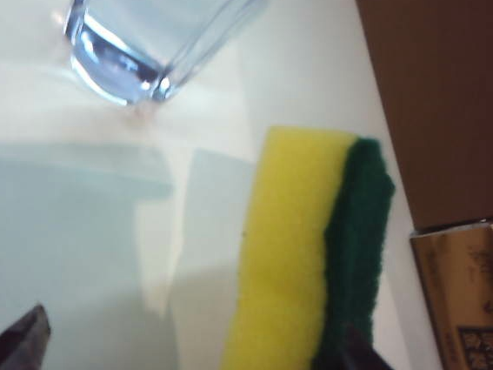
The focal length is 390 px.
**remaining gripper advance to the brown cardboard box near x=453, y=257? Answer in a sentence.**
The gripper's remaining advance to be level with the brown cardboard box near x=453, y=257 is 11.9cm.

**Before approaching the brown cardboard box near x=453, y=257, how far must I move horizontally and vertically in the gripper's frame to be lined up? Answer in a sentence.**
The in-plane displacement from the gripper axis to the brown cardboard box near x=453, y=257 amounts to 14.8cm right and 8.7cm down.

